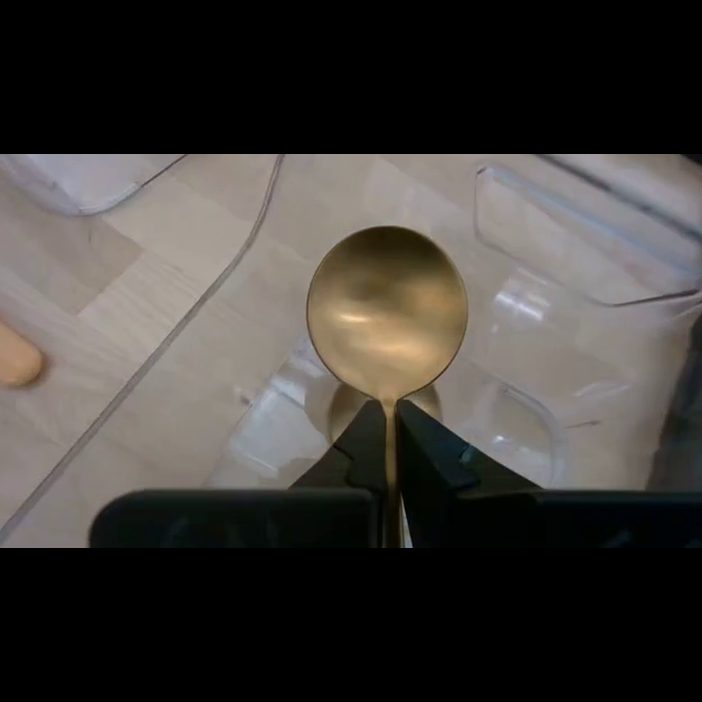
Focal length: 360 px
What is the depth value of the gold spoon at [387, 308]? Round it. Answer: 11 cm
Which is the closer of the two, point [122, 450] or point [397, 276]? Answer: point [397, 276]
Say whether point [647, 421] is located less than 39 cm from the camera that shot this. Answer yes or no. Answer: yes
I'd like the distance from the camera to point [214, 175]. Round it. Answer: 21 cm
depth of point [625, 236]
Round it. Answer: 24 cm
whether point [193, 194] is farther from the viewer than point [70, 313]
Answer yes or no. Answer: yes
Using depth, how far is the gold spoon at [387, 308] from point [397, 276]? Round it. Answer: 1 cm
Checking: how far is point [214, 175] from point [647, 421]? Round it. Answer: 28 cm
